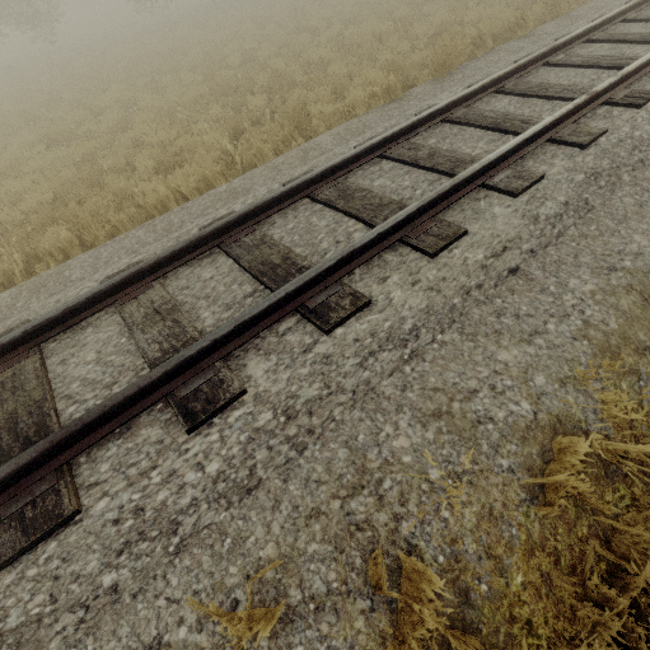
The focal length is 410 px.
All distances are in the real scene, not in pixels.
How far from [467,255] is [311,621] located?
2.89 meters

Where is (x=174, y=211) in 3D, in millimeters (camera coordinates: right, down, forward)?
(-2126, -1614, 5698)

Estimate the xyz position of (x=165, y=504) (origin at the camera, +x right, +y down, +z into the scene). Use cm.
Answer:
(-98, 110, 258)

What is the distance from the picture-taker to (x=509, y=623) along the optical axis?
7.27 ft

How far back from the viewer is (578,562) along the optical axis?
237 centimetres

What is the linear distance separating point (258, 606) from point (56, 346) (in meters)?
2.98

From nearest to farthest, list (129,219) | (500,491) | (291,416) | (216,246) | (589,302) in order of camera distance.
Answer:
1. (500,491)
2. (291,416)
3. (589,302)
4. (216,246)
5. (129,219)

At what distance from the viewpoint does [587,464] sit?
2.53 m

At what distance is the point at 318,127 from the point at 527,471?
673 cm

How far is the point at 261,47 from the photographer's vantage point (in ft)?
42.9

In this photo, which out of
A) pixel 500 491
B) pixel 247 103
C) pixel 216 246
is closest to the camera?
pixel 500 491

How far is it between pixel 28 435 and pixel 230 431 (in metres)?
1.57

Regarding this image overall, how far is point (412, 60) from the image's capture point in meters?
8.83

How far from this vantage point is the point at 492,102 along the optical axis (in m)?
5.79

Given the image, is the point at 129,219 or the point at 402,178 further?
the point at 129,219

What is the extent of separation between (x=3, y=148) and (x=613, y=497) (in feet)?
51.0

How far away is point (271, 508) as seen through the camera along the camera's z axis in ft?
8.33

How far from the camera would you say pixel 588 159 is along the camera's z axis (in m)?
4.24

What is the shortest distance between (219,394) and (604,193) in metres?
4.10

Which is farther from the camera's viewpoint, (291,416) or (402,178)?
(402,178)

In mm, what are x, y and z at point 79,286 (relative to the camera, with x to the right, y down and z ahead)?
(-2734, -434, 4532)

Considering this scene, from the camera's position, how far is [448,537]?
2304 millimetres

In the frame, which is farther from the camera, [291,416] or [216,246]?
[216,246]
